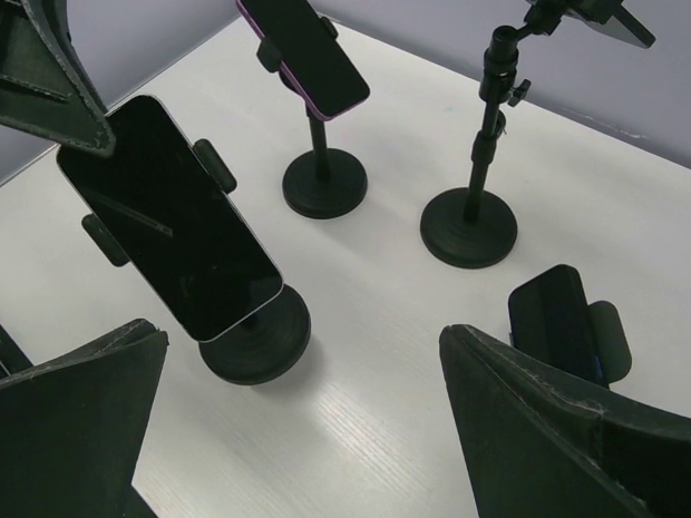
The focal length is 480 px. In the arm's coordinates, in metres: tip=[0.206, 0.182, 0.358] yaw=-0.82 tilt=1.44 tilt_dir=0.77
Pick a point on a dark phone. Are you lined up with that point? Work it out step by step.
Dark phone: pixel (551, 320)
Spot straight below the gripper: (350, 486)
Offset right in the image: about 0.181 m
Offset up in the image: about 0.116 m
Image right, in the arm's axes = (cos(yaw), sin(yaw)) = (cos(-0.82), sin(-0.82)) = (0.682, -0.731)
Image up, in the arm's axes = (-sin(yaw), cos(yaw)) = (0.731, 0.682)
Move = offset right * image right + offset up * image up = 0.181 * (0.682, -0.731) + 0.116 * (0.731, 0.682) = (0.208, -0.053) m
Target = tip + move = (0.206, 0.182) + (0.208, -0.053) = (0.414, 0.129) m
Length of the move = sqrt(0.208^2 + (-0.053)^2) = 0.215 m
Lined up (within 0.02 m)? 0.215 >= 0.02, so no
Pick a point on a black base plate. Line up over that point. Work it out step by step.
Black base plate: pixel (468, 245)
Spot straight below the gripper: (350, 486)
Offset right in the image: about 0.146 m
Offset up in the image: about 0.251 m
Image right, in the arm's axes = (cos(yaw), sin(yaw)) = (cos(-0.82), sin(-0.82)) = (0.682, -0.731)
Image up, in the arm's axes = (-sin(yaw), cos(yaw)) = (0.731, 0.682)
Move = offset right * image right + offset up * image up = 0.146 * (0.682, -0.731) + 0.251 * (0.731, 0.682) = (0.283, 0.064) m
Target = tip + move = (0.206, 0.182) + (0.283, 0.064) = (0.489, 0.246) m
Length of the move = sqrt(0.283^2 + 0.064^2) = 0.290 m
Already lined up (within 0.02 m)? 0.290 >= 0.02, so no
